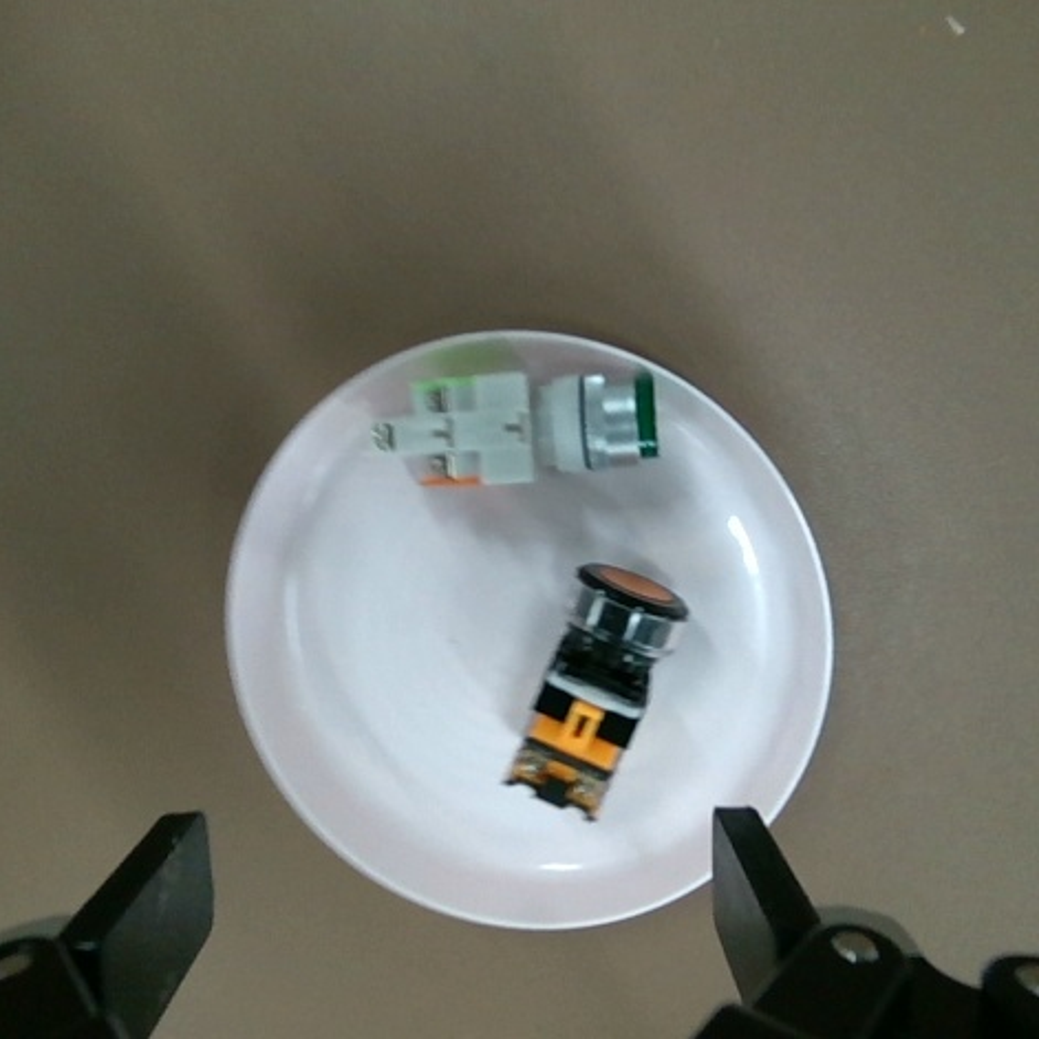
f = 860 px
Longest side of the switch located at <598, 691> — how long?
A) 4 centimetres
B) 26 centimetres
C) 7 centimetres
D) 14 centimetres
C) 7 centimetres

The plate located at <316, 640> is how far from the switch located at <598, 691>?
A) 10 centimetres
B) 6 centimetres
C) 3 centimetres
A) 10 centimetres

How much is the width of the switch located at <598, 691>?
A) 3 centimetres
B) 4 centimetres
A) 3 centimetres

